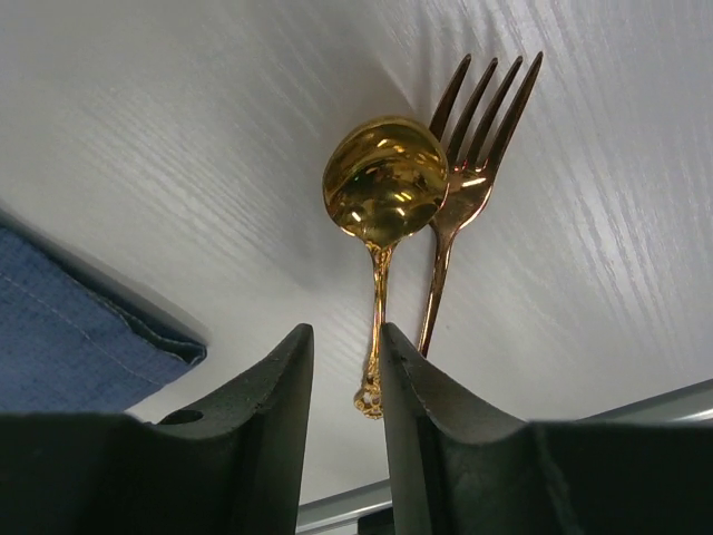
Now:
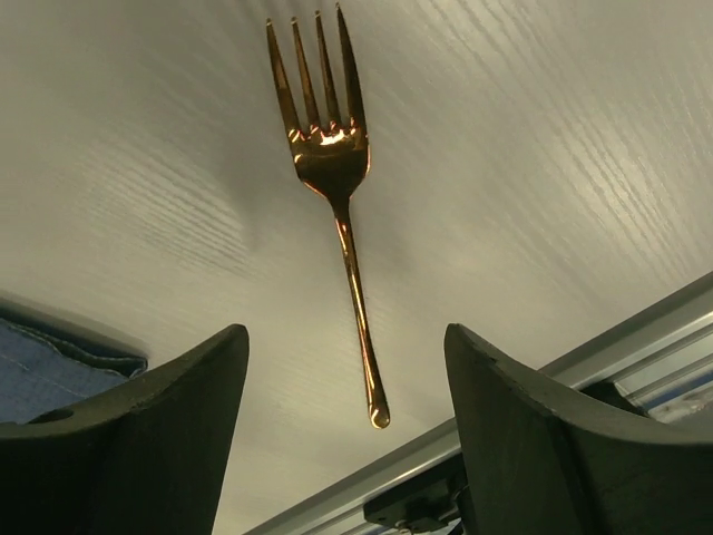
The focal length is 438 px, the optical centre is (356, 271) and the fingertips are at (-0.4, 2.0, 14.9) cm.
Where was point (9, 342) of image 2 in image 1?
[81, 308]
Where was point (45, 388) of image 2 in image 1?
[98, 359]
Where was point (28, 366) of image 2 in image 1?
[91, 335]
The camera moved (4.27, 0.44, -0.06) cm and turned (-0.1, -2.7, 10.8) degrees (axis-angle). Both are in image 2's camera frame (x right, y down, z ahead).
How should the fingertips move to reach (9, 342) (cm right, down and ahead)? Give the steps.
In image 1: (81, 308)
Lens distortion: small
Corrected for the turn = (81, 308) rotated by (0.1, 2.7, -10.8) degrees = (120, 354)
Shift in x = 120 - 9 = 111 px
Pixels from centre = 120 - 356 = -236 px
Depth = (focal length · move right - pixels from centre · move ahead) / shift = (438 · 4.27 - (-236) · (-0.06)) / 111 = (1870.26 - 14.16) / 111 = 1856.1 / 111 = 16.7 cm
Right of the camera ≈ -13.4 cm
Down from the camera ≈ 2.8 cm
From the fingertips = (right, down, depth) - fingertips = (-13.4, 2.8, 16.7) - (-0.4, 2.0, 14.9) = (-13.0, 0.8, 1.8) cm
If I closed now, would that point be between the fingertips? no
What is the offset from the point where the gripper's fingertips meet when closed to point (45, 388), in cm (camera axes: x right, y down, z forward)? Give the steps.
In image 1: (98, 359)
Lens distortion: small
Corrected for the turn = (98, 359) rotated by (0.1, 2.7, -10.8) degrees = (145, 400)
Shift in x = 145 - 45 = 100 px
Pixels from centre = 145 - 356 = -211 px
Depth = (focal length · move right - pixels from centre · move ahead) / shift = (438 · 4.27 - (-211) · (-0.06)) / 100 = (1870.26 - 12.66) / 100 = 1857.6 / 100 = 18.6 cm
Right of the camera ≈ -13.4 cm
Down from the camera ≈ 5.0 cm
From the fingertips = (right, down, depth) - fingertips = (-13.4, 5.0, 18.6) - (-0.4, 2.0, 14.9) = (-13.0, 3.0, 3.7) cm
If I closed now, would that point be between the fingertips? no
